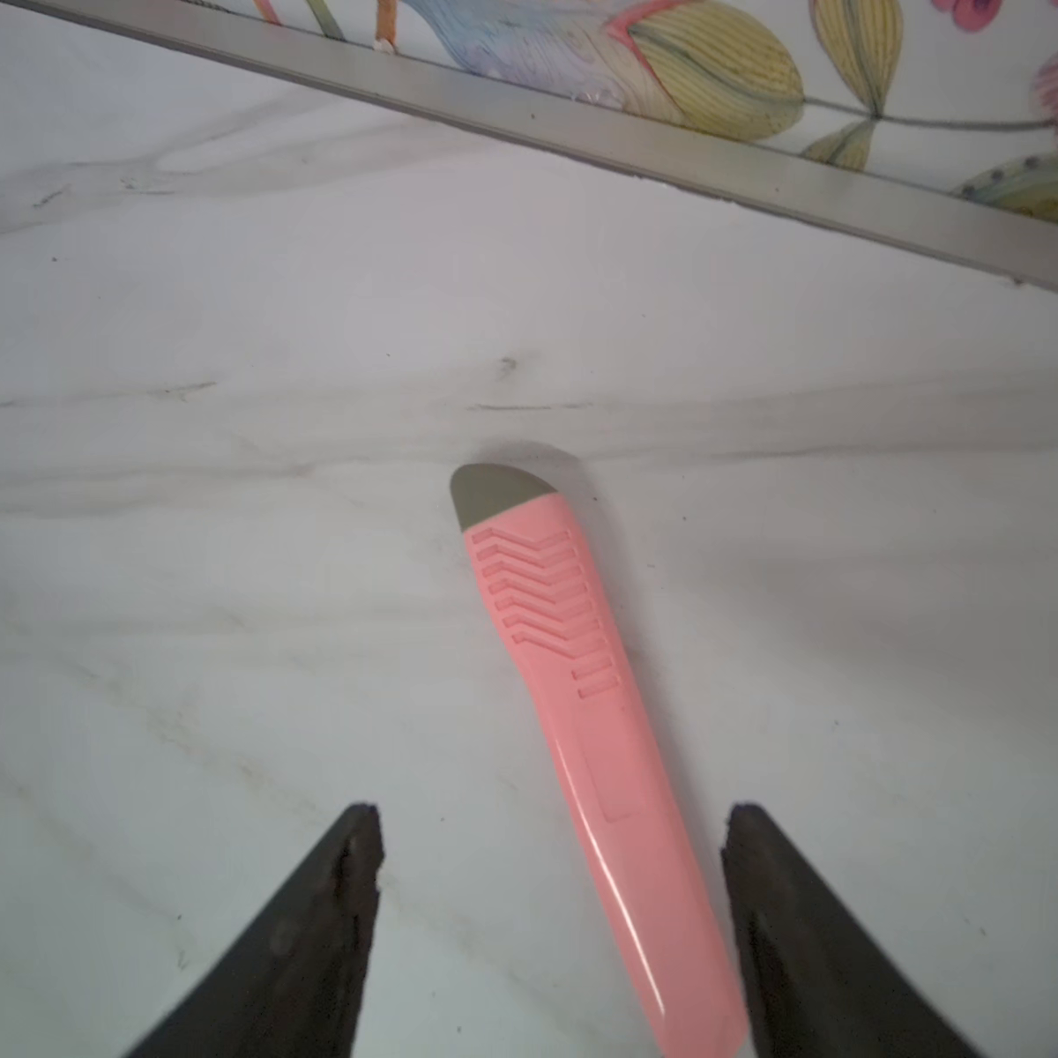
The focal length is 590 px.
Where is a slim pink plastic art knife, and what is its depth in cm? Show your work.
Position in the image: (543, 592)
Endpoints: (558, 775), (654, 740)
Apparent span = √((654 − 558)² + (775 − 740)²) = 102 px
Real span ≈ 2.8 cm
Depth = focal length × real span / apparent span = 590 × 2.8 / 102 = 16.2 cm
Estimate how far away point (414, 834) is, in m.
0.178
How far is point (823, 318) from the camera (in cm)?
19.0
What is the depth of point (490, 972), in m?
0.166
